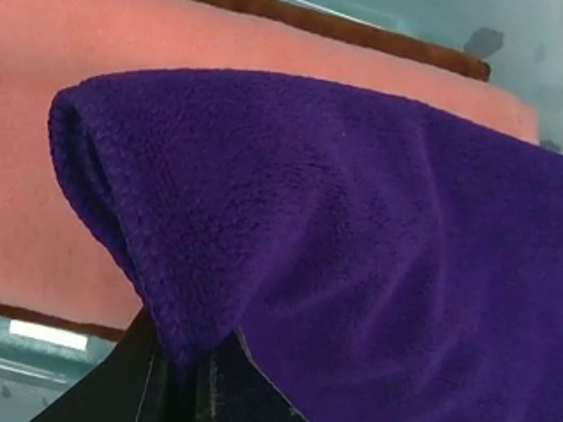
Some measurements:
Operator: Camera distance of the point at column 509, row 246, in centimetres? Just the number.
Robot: 18.4
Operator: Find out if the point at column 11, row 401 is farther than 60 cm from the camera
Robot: no
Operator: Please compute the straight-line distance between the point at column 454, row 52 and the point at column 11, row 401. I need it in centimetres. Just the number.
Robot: 24.0
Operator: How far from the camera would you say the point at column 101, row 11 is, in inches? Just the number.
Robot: 9.4
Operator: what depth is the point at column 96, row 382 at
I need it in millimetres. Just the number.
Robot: 95
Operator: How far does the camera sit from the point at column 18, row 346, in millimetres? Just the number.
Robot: 292
